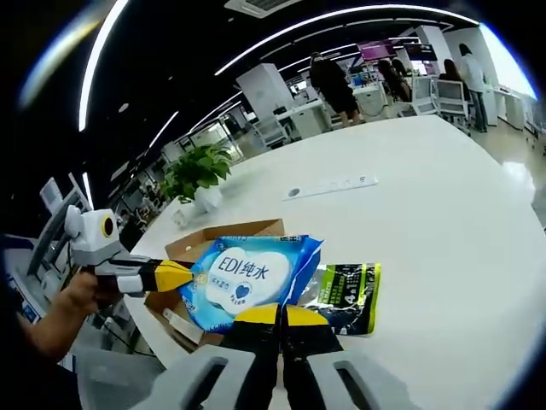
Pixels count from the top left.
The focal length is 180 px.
- nearer item, the pack at pixel (243, 276) vs the point at (292, 184): the pack at pixel (243, 276)
- camera-nearest of the point at (218, 260) and the point at (205, 301): the point at (205, 301)
- line length the point at (205, 301) to the point at (401, 169): 521 millimetres
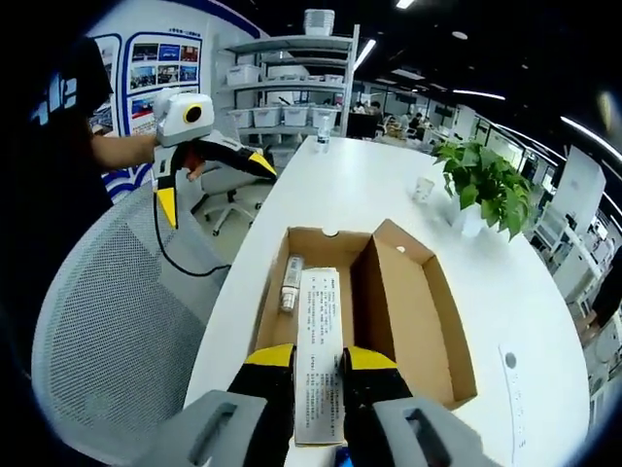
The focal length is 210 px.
- nearer item, the point at (475, 212) vs the small tube at pixel (291, 282): the small tube at pixel (291, 282)
- camera-nearest of the small cup at pixel (421, 188) and the box at pixel (321, 255): the box
- line length the box at pixel (321, 255) to the small cup at pixel (421, 188): 513 millimetres
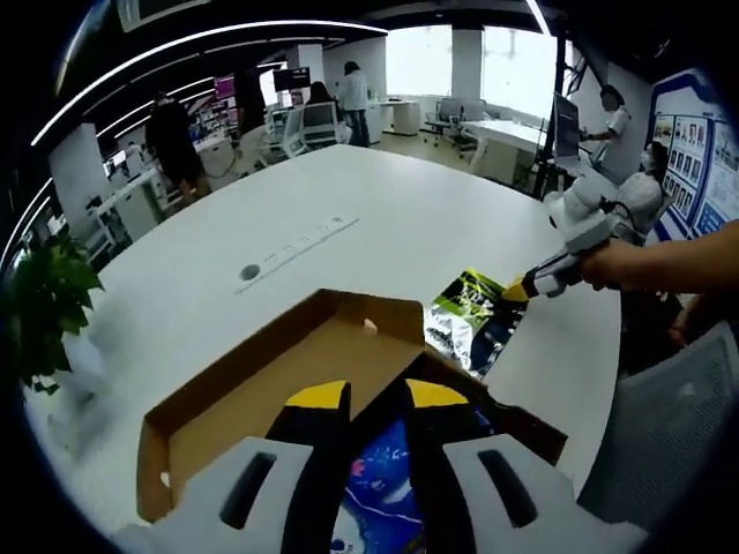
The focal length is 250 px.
- nearer item, the open brown shoe box at pixel (266, 392) vs the pouch at pixel (473, 317): the open brown shoe box
- camera-nearest of the point at (299, 135) and the point at (204, 337): the point at (204, 337)
- line length the open brown shoe box at pixel (266, 392) to the point at (299, 135): 2719 millimetres
